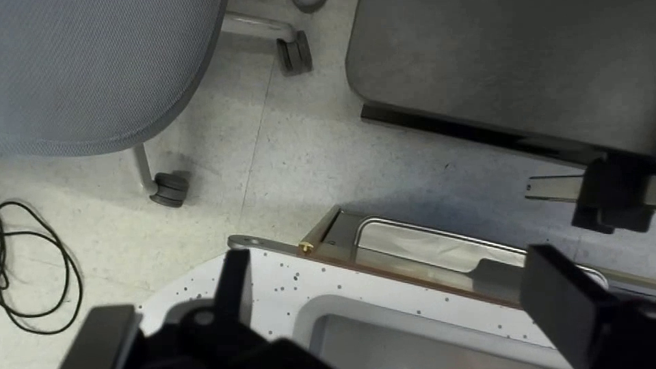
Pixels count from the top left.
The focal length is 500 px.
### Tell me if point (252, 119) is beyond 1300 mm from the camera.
No

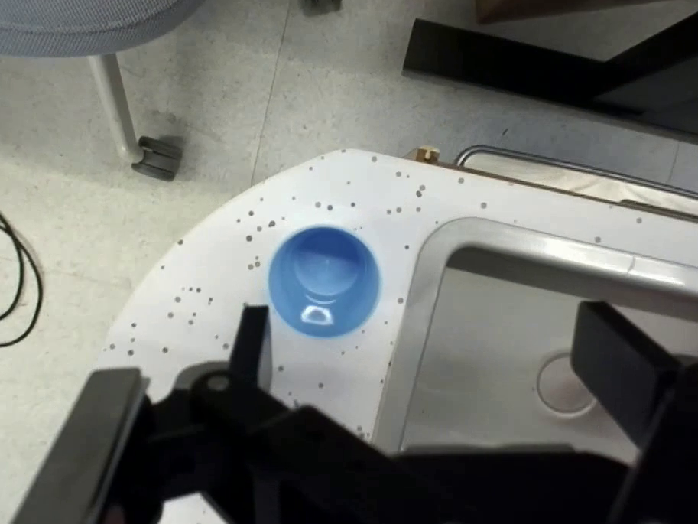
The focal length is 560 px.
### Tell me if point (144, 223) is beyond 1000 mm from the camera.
No

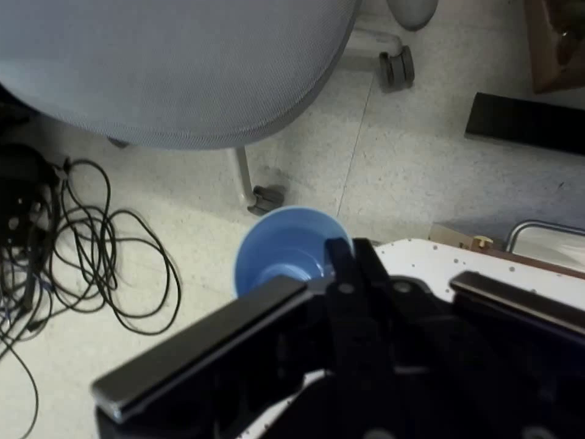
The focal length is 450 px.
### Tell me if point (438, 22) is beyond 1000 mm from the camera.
No

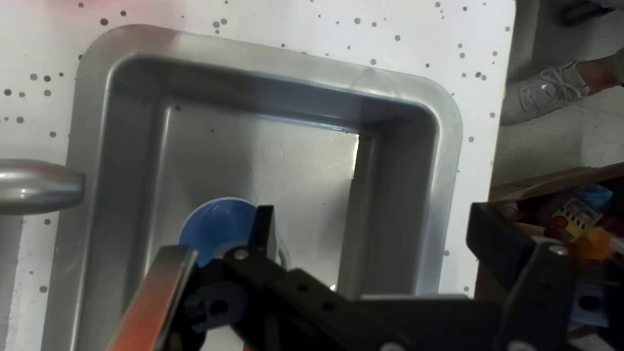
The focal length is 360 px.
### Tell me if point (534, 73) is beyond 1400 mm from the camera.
No

